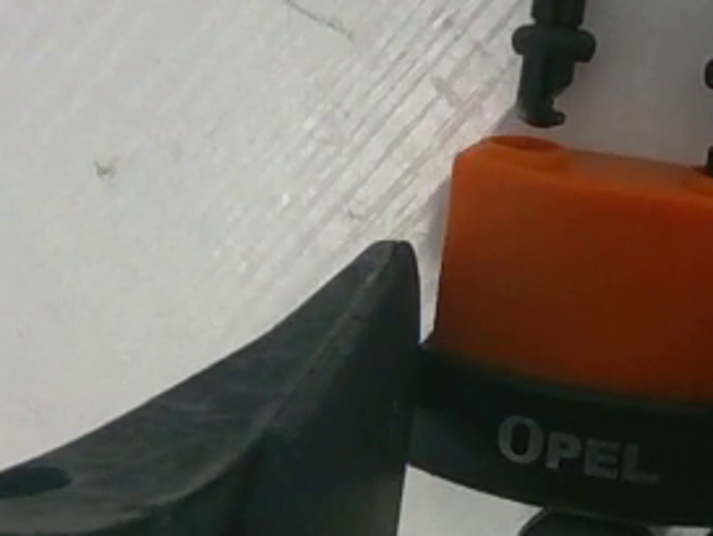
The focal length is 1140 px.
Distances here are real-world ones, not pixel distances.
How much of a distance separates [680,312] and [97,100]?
9.0cm

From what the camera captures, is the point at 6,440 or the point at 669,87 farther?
the point at 6,440

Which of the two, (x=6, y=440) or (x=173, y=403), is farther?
(x=6, y=440)

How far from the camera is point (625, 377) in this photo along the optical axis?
0.134 m

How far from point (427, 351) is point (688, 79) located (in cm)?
4.8

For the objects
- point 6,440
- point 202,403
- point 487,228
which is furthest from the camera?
point 6,440

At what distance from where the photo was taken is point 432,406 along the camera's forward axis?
145 millimetres

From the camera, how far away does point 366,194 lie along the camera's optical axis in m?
0.163

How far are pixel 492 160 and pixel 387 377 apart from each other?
0.032 metres

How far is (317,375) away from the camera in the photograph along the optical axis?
0.102 m

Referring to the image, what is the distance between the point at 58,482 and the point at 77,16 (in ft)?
0.341

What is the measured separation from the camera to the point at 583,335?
0.444 ft

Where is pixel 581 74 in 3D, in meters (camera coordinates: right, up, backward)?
(0.029, 0.025, -0.147)

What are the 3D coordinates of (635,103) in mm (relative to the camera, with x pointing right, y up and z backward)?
(37, 21, -145)

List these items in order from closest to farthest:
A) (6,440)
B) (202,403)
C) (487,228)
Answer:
(202,403) < (487,228) < (6,440)

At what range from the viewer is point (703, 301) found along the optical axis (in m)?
0.130

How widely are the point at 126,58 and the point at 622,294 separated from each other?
80 millimetres

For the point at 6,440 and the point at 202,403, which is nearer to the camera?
the point at 202,403

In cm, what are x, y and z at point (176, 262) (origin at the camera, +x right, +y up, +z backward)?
(-2.5, 0.1, -17.7)

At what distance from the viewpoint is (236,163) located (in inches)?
6.65

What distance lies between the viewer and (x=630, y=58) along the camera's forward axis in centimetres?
14.4

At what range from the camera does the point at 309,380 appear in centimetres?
10.1

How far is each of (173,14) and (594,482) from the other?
0.282ft
